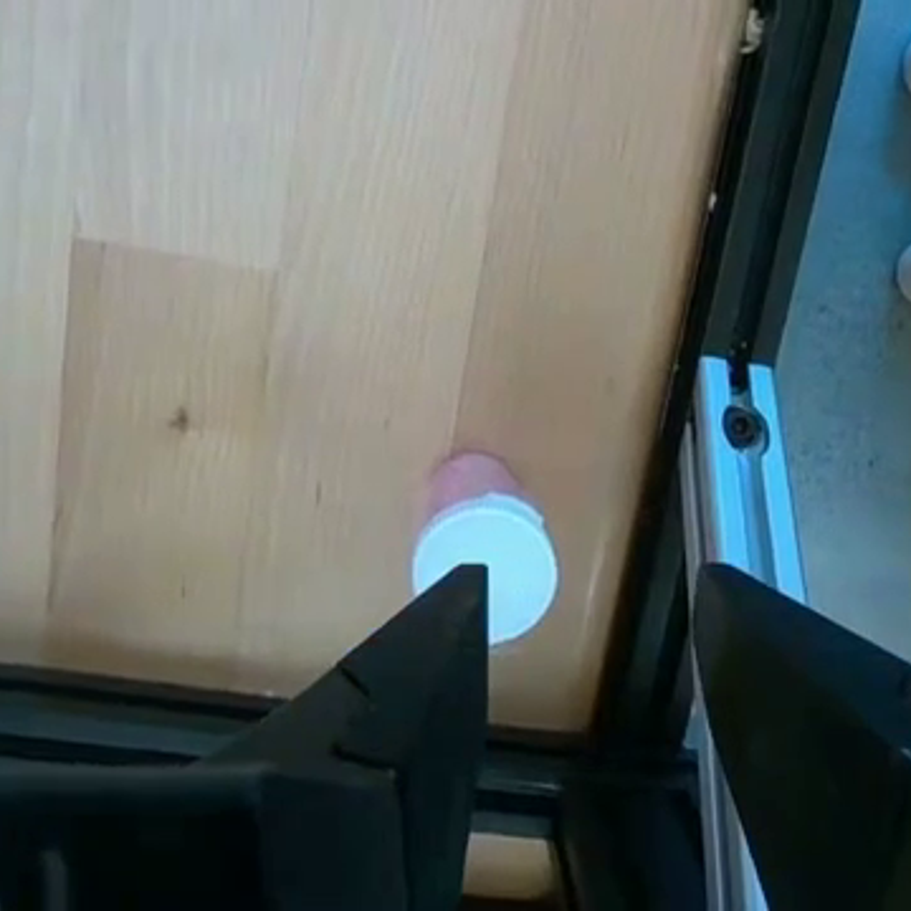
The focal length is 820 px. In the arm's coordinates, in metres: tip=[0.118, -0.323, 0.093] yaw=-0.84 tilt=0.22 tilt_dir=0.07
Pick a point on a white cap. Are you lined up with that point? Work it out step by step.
White cap: at (489, 530)
Going straight down, the gripper lands at: (537, 528)
Error right in the image ≈ -0.008 m
Error up in the image ≈ 0.000 m
Image right, in the arm's axes = (cos(yaw), sin(yaw)) = (cos(-0.84), sin(-0.84)) = (0.667, -0.745)
Image up, in the arm's axes = (-sin(yaw), cos(yaw)) = (0.745, 0.667)
Move = error right · image right + error up · image up = -0.008 · (0.667, -0.745) + 0.000 · (0.745, 0.667) = (-0.005, 0.006) m
Target = tip + move = (0.118, -0.323) + (-0.005, 0.006) = (0.113, -0.317) m
Distance to move = √((-0.005)² + 0.006²) = 0.008 m
Lined up (within 0.02 m)? 0.008 < 0.02, so yes
